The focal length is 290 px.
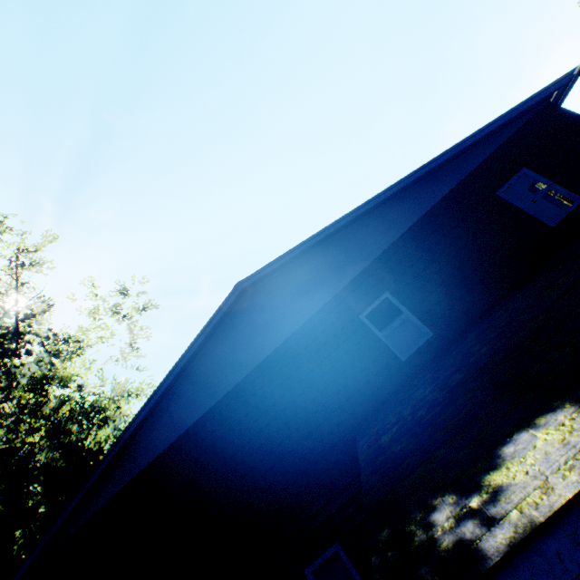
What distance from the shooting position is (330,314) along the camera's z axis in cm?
831

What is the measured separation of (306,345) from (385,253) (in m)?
3.49

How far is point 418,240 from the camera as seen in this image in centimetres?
818

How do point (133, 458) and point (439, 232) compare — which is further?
point (133, 458)

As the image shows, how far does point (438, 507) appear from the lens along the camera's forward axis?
2959 mm

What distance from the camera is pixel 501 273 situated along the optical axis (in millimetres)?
7293

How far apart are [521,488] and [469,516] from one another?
0.51 meters

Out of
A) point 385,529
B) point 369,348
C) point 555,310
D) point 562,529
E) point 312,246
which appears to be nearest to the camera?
point 562,529

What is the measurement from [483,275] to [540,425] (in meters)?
5.46

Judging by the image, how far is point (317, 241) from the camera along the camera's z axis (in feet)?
28.2

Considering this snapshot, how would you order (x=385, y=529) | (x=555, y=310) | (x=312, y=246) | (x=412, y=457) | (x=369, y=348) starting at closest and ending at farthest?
1. (x=385, y=529)
2. (x=412, y=457)
3. (x=555, y=310)
4. (x=369, y=348)
5. (x=312, y=246)

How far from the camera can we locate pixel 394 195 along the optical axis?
8680mm

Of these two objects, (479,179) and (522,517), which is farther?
(479,179)

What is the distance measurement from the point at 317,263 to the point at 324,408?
13.6ft

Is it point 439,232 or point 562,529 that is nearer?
point 562,529

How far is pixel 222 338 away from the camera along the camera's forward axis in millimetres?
9133

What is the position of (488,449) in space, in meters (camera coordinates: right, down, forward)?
(2.12, 1.71, 3.10)

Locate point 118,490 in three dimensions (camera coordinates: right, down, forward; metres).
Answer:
(-5.12, 5.99, 8.65)

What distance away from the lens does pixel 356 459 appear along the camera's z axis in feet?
23.1

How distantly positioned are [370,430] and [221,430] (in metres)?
4.23

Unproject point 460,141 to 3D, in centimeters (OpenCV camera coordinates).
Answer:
(474, -411, 804)

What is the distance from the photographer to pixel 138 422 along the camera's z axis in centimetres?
855

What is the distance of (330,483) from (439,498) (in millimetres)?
4752
